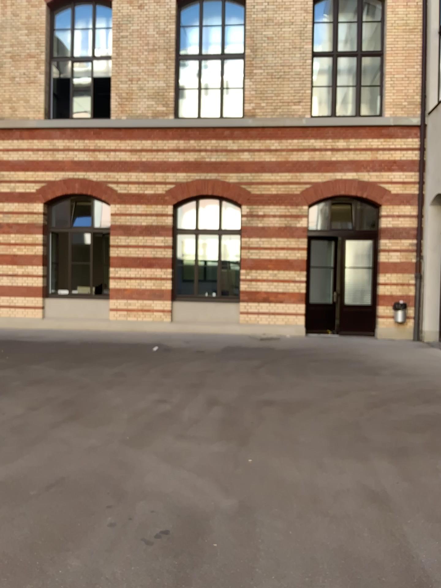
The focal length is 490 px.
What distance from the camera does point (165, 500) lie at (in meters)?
3.10

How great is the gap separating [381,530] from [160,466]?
1.64 m

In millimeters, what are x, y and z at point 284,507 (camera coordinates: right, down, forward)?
(388, 1318, 3018)

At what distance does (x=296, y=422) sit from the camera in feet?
15.6

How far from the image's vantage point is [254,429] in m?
4.57

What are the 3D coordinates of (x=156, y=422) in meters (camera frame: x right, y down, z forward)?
(-0.63, 1.26, 4.77)

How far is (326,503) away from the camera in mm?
3082

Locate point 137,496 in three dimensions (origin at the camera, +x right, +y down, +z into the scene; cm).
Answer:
(-54, 131, 316)

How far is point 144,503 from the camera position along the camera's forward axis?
3066mm

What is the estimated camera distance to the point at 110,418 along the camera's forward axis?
193 inches

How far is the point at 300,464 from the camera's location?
12.3ft

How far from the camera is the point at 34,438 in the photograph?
14.2 ft

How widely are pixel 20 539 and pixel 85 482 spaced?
788 millimetres

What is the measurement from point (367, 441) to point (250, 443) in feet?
3.33

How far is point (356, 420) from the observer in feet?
15.8
